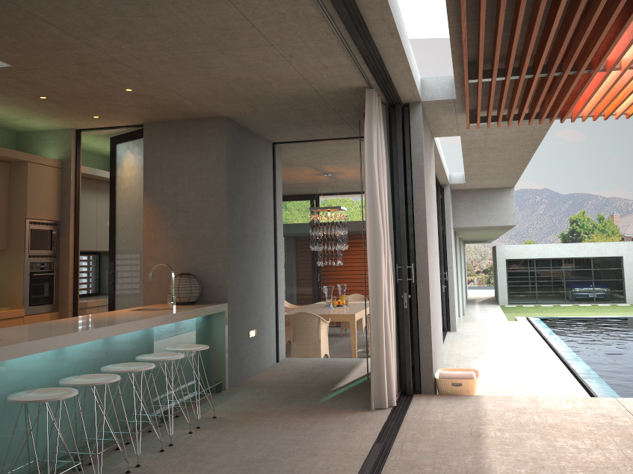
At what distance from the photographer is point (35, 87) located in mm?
5904

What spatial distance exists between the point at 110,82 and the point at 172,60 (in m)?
0.92

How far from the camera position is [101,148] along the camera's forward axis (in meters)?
9.10

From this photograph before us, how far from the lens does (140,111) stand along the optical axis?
22.8 ft

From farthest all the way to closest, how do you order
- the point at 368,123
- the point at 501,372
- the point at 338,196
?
the point at 338,196, the point at 501,372, the point at 368,123

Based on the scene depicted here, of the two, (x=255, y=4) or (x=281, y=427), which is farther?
(x=281, y=427)

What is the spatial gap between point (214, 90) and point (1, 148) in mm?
2381

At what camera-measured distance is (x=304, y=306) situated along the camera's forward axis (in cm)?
1329

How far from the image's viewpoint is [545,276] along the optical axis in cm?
3072

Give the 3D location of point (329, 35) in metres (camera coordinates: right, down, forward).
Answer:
(0.10, -1.46, 4.67)

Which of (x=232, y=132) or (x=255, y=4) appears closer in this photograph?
(x=255, y=4)

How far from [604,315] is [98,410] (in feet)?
75.0

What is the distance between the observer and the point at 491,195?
1596 centimetres

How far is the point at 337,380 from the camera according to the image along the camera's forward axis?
24.6 ft

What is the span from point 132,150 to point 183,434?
386cm

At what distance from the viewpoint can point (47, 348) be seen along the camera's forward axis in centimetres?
419

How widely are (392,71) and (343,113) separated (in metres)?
1.69

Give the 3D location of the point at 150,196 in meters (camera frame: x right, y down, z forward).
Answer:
(-1.87, -0.46, 7.45)

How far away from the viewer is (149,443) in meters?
5.13

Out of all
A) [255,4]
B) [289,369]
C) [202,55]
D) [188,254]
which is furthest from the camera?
[289,369]

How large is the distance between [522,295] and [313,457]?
91.9 feet

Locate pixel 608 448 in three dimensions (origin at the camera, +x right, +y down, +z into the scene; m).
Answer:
(2.04, 1.47, 4.71)

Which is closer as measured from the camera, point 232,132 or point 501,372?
point 232,132
